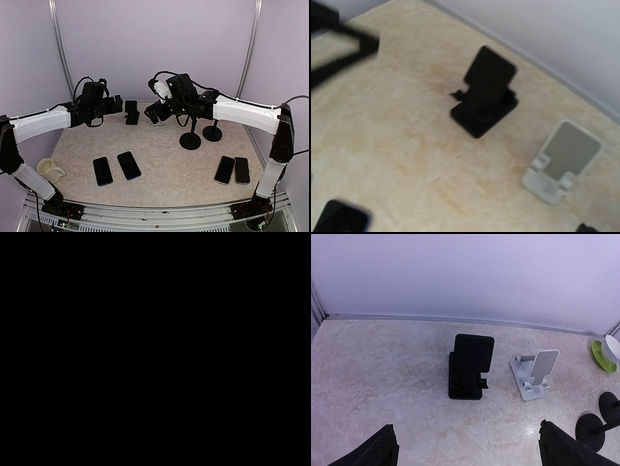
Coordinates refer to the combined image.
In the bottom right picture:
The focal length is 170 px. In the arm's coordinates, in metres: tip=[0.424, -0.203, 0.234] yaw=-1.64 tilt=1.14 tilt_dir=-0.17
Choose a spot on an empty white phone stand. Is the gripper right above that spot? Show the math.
Empty white phone stand: pixel (535, 373)
Going straight down, the gripper lands at: (442, 454)
Gap right in the image ~ 0.180 m
Gap up in the image ~ 0.150 m
Image right, in the arm's axes = (cos(yaw), sin(yaw)) = (cos(-1.64), sin(-1.64)) = (-0.069, -0.998)
Image up, in the arm's axes = (-sin(yaw), cos(yaw)) = (0.998, -0.069)
Move = gap right * image right + gap up * image up = 0.180 * (-0.069, -0.998) + 0.150 * (0.998, -0.069) = (0.137, -0.190) m
New position = tip + move = (0.424, -0.203) + (0.137, -0.190) = (0.561, -0.393) m
Distance to move = sqrt(0.137**2 + (-0.190)**2) = 0.234 m
Lined up (within 0.02 m)? 0.234 >= 0.02, so no
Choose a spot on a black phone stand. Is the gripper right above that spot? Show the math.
Black phone stand: pixel (469, 365)
Going straight down, the gripper lands at: (442, 454)
Gap right in the image ~ 0.037 m
Gap up in the image ~ 0.147 m
Image right, in the arm's axes = (cos(yaw), sin(yaw)) = (cos(-1.64), sin(-1.64)) = (-0.069, -0.998)
Image up, in the arm's axes = (-sin(yaw), cos(yaw)) = (0.998, -0.069)
Move = gap right * image right + gap up * image up = 0.037 * (-0.069, -0.998) + 0.147 * (0.998, -0.069) = (0.144, -0.047) m
New position = tip + move = (0.424, -0.203) + (0.144, -0.047) = (0.568, -0.250) m
Distance to move = sqrt(0.144**2 + (-0.047)**2) = 0.151 m
Lined up (within 0.02 m)? 0.151 >= 0.02, so no
